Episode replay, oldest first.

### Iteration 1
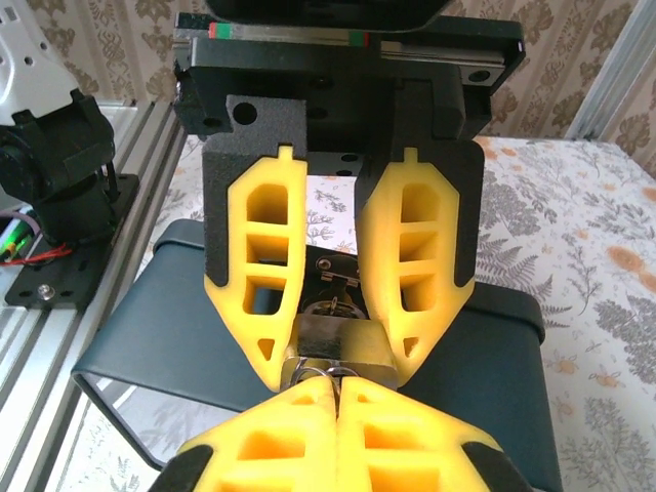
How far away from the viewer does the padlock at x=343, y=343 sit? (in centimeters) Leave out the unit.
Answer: 10.8
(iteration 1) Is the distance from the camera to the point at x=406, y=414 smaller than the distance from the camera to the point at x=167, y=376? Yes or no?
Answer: Yes.
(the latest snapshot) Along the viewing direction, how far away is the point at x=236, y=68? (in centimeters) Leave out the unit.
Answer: 9.7

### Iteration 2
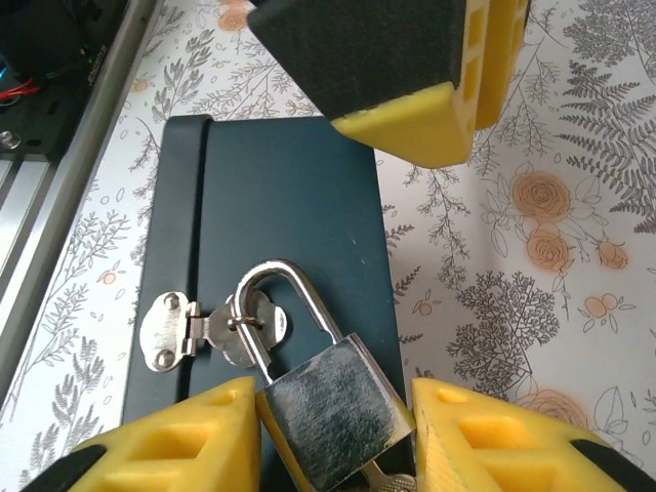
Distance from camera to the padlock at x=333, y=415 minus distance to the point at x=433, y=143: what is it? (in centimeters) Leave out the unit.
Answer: -2.4
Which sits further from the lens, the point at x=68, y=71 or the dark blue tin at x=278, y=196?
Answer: point at x=68, y=71
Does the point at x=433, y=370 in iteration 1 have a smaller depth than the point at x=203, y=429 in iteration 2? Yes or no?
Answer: No.

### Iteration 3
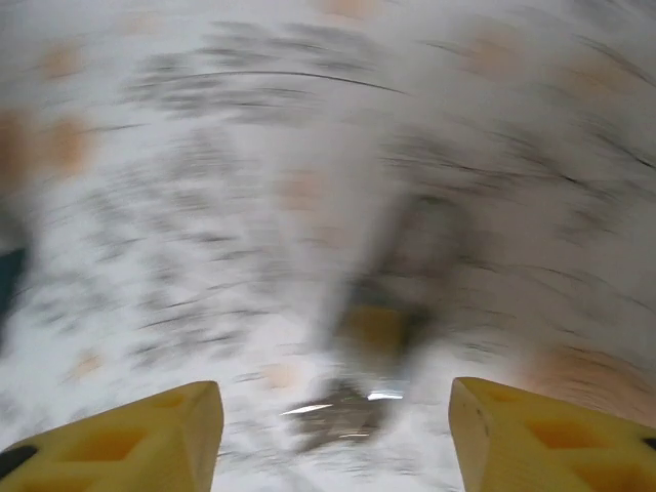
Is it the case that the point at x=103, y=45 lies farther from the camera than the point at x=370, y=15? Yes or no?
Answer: Yes.
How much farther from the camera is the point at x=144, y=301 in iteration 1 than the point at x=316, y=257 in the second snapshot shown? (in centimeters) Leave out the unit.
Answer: 3.3
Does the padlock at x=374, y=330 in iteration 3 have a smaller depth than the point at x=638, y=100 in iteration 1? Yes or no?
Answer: Yes.
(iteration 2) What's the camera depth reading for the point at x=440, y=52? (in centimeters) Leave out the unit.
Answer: 8.4
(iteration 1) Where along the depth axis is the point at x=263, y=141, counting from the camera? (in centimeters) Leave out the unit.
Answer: 9.8
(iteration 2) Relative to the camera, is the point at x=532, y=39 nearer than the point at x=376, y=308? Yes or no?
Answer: No.
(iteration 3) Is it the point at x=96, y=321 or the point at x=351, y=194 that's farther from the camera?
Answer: point at x=96, y=321
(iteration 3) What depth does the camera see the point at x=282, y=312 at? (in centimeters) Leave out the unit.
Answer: 14.3
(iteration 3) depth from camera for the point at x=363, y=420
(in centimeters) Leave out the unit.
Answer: 13.4
